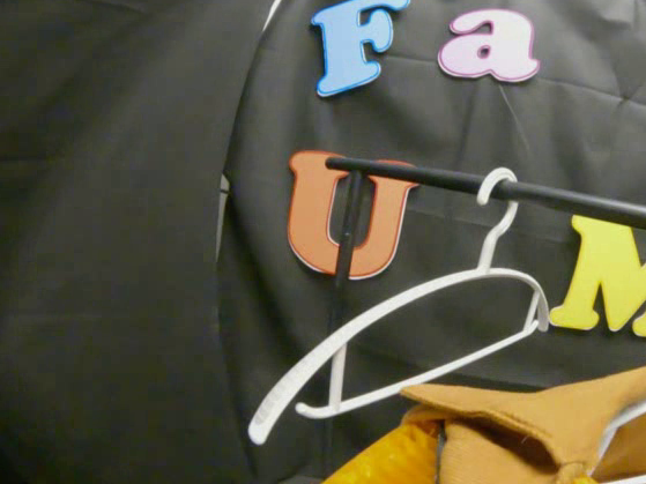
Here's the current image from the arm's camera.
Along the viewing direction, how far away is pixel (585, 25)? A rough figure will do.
54 centimeters
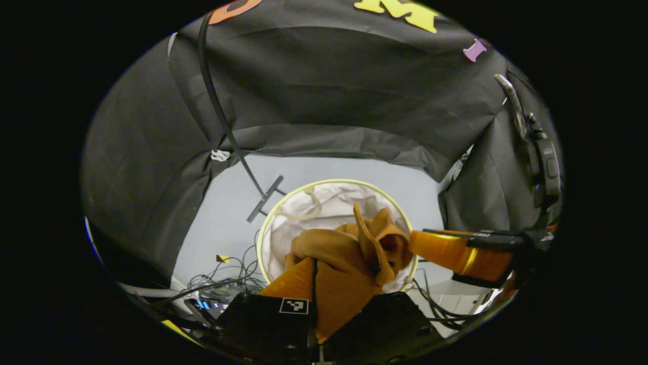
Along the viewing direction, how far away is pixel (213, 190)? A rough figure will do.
79 centimeters
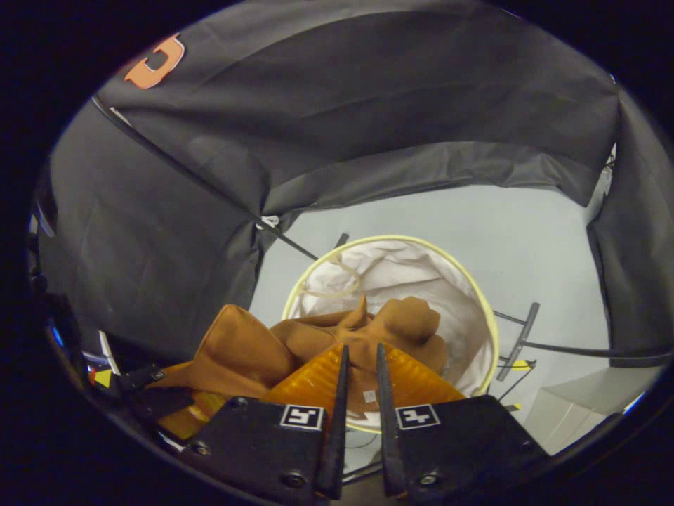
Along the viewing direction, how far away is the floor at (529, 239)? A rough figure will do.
65 centimeters
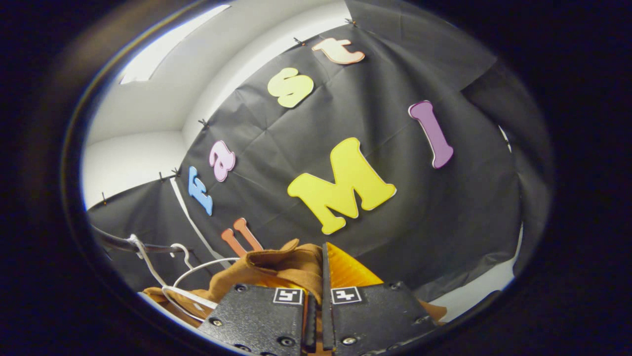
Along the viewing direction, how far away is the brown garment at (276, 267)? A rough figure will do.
10 centimeters
